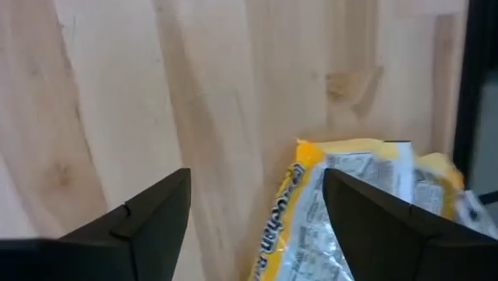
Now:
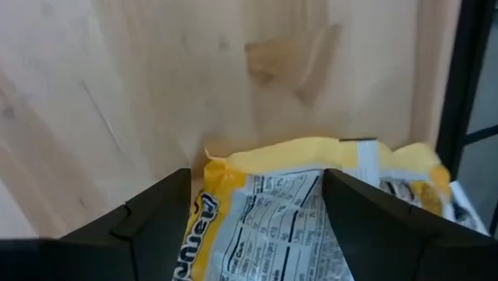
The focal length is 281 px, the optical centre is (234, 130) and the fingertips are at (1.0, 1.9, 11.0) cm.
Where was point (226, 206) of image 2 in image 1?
[307, 177]
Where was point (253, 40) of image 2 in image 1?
[330, 72]
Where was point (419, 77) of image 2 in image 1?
[436, 106]
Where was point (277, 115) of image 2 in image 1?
[341, 121]
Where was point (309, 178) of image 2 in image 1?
[365, 159]
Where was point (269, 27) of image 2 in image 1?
[341, 65]
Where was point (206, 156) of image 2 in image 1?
[297, 141]
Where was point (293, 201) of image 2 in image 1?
[355, 173]
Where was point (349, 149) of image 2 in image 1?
[391, 146]
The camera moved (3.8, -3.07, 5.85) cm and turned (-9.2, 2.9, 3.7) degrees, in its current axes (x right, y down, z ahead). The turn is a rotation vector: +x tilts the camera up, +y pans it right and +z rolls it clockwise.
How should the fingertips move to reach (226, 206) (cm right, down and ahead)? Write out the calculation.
Same point in image 1: (307, 177)
Lens distortion: small
Without the rotation = (307, 177) rotated by (9.2, -2.9, -3.7) degrees = (293, 127)
Parallax in y = 127 - 206 = -79 px
Pixels from centre = 127 - 130 = -3 px
Depth = (focal length * move down - pixels from centre * move ahead) / parallax = (281 * (-3.07) - (-3) * 5.85) / (-79) = (-862.67 - (-17.55)) / (-79) = -845.12 / (-79) = 10.7 cm
Right of the camera = (x - centre x) * depth / focal length = (226 - 234) * 10.7 / 281 = -0.3 cm
Down from the camera = (y - centre y) * depth / focal length = (206 - 130) * 10.7 / 281 = 2.9 cm
Offset = (right, down, depth) - fingertips = (-0.3, 2.9, 10.7) - (1.0, 1.9, 11.0) = (-1.3, 1.0, -0.3) cm
Is that point where the fingertips would close? yes
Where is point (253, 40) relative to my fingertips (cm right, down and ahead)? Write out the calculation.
Same point in image 1: (330, 72)
Lens distortion: small
Without the rotation = (330, 72) rotated by (9.2, -2.9, -3.7) degrees = (313, 18)
Parallax in x = 313 - 253 = 60 px
Pixels from centre = 313 - 234 = 79 px
Depth = (focal length * move right - pixels from centre * move ahead) / parallax = (281 * 3.8 - 79 * 5.85) / 60 = (1067.8 - 462.15) / 60 = 605.65 / 60 = 10.1 cm
Right of the camera = (x - centre x) * depth / focal length = (253 - 234) * 10.1 / 281 = 0.7 cm
Down from the camera = (y - centre y) * depth / focal length = (40 - 130) * 10.1 / 281 = -3.2 cm
Offset = (right, down, depth) - fingertips = (0.7, -3.2, 10.1) - (1.0, 1.9, 11.0) = (-0.3, -5.1, -0.9) cm
Is that point where the fingertips would close? no
